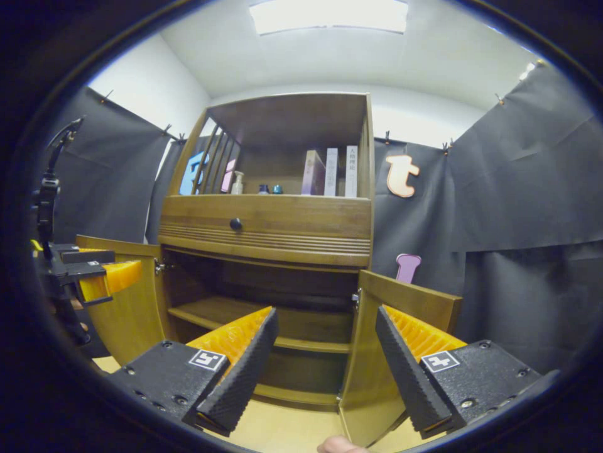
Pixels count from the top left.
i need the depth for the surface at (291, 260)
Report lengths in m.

The camera is 0.160m from the surface at (291, 260).

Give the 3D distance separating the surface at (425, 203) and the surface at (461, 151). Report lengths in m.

Around 0.171m.

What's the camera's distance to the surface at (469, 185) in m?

The camera is 0.270m from the surface at (469, 185).

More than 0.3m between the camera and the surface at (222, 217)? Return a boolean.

False

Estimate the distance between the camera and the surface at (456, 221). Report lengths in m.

It's 0.305m away.

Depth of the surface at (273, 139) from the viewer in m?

Looks like 0.339m.

